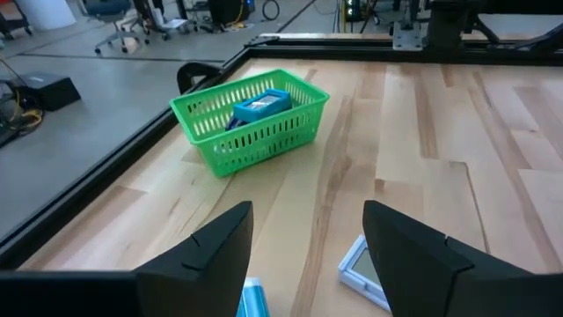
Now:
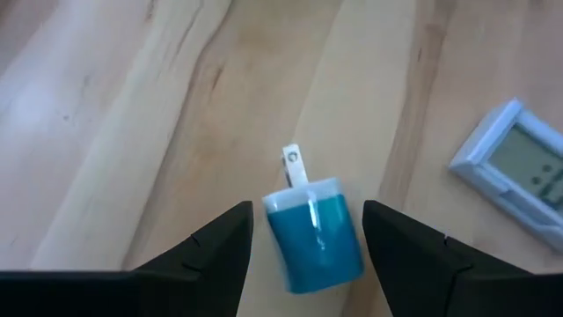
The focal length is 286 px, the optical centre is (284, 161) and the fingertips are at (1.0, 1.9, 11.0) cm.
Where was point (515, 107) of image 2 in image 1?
[360, 239]
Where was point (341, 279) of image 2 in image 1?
out of view
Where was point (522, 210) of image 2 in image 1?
[378, 297]
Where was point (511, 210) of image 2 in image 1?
[374, 298]
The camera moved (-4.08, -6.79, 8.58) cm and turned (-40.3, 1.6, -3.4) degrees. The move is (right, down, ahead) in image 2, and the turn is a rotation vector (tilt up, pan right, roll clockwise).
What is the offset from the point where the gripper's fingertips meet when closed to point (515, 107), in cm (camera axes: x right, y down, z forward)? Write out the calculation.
Same point in image 1: (360, 239)
Lens distortion: small
With the camera's turn undone = (360, 239) rotated by (40.3, -1.6, 3.4) degrees = (357, 32)
Disparity in x = 357 - 515 = -158 px
Pixels from centre = 357 - 284 = 73 px
Depth = (focal length * move right - pixels from centre * move ahead) / disparity = (286 * (-4.08) - 73 * 8.58) / (-158) = (-1166.88 - 626.34) / (-158) = -1793.22 / (-158) = 11.3 cm
Right of the camera = (x - centre x) * depth / focal length = (515 - 284) * 11.3 / 286 = 9.1 cm
Down from the camera = (y - centre y) * depth / focal length = (107 - 161) * 11.3 / 286 = -2.1 cm
Offset = (right, down, depth) - fingertips = (9.1, -2.1, 11.3) - (1.0, 1.9, 11.0) = (8.1, -4.0, 0.3) cm
Would the fingertips close on that exact spot? no
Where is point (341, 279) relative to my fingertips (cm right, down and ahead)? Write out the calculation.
Same point in image 1: out of view, so can't triangulate
Estimated depth: about 9.4 cm
Right of the camera = (x - centre x) * depth / focal length = (341 - 284) * 9.4 / 286 = 1.9 cm
Down from the camera = (y - centre y) * depth / focal length = (279 - 161) * 9.4 / 286 = 3.9 cm
Offset = (right, down, depth) - fingertips = (1.9, 3.9, 9.4) - (1.0, 1.9, 11.0) = (0.9, 2.0, -1.6) cm
Would the fingertips close on that exact spot? maybe
